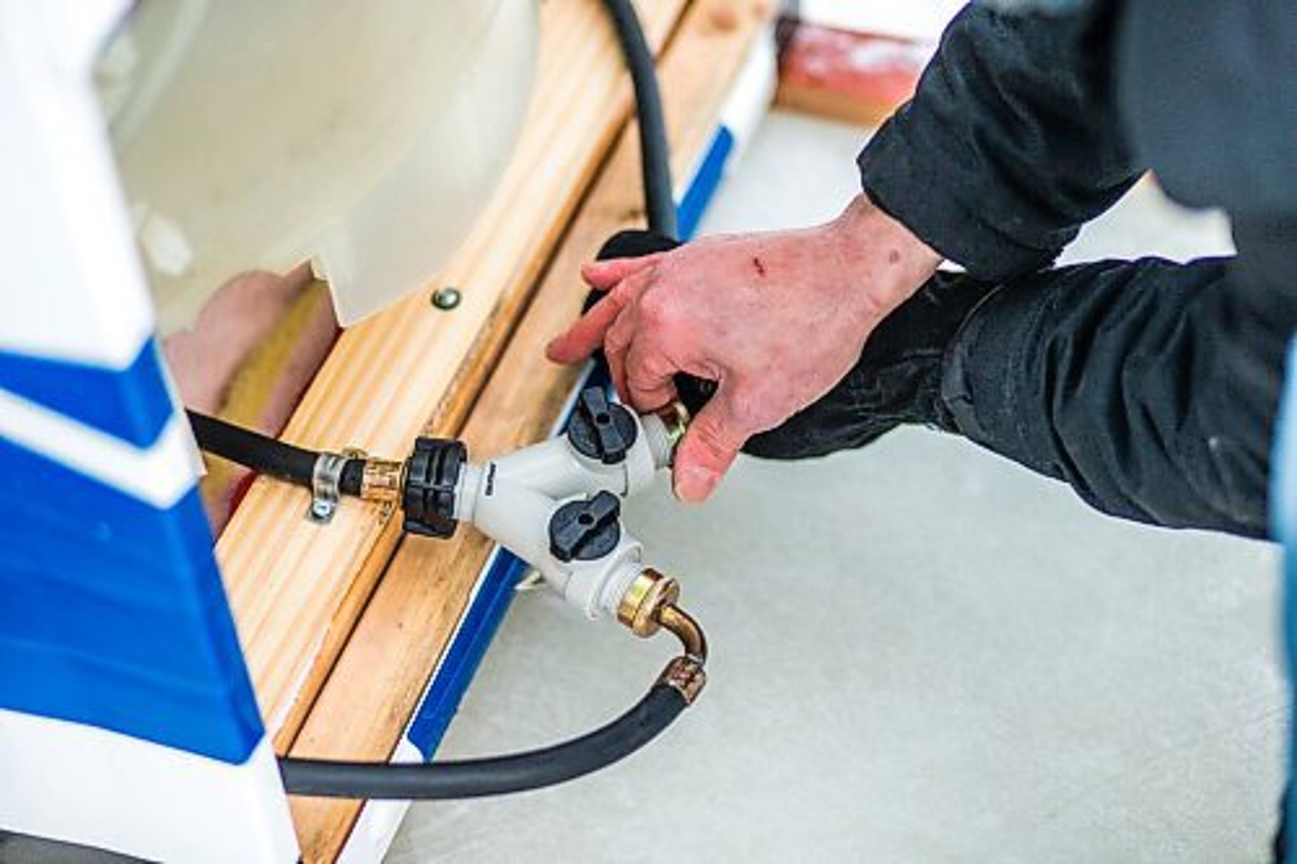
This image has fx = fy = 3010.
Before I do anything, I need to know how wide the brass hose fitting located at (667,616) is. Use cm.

2.5 centimeters or so.

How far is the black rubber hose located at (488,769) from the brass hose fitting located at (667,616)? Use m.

The distance is about 0.123 meters.

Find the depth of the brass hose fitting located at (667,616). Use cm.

Depth: 141.3 centimeters.

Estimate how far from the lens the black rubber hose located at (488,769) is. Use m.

Its depth is about 1.346 meters.

